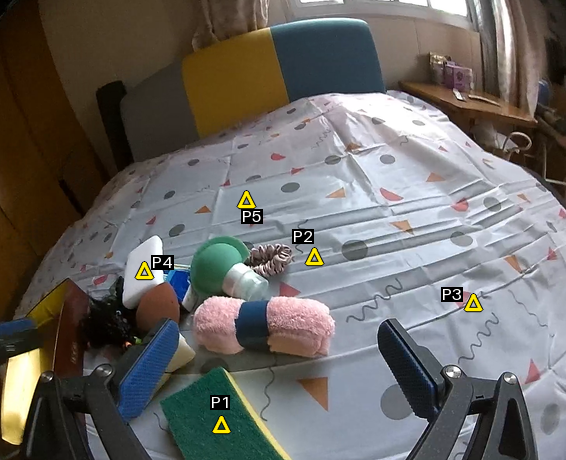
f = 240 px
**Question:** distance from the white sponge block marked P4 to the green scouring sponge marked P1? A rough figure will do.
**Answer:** 0.19 metres

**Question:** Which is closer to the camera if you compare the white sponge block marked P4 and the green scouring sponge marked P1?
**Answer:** The green scouring sponge

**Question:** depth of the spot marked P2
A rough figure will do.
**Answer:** 0.27 metres

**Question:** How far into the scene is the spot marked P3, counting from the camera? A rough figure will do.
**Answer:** 0.18 metres

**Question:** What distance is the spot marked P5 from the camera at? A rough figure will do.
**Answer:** 0.39 metres

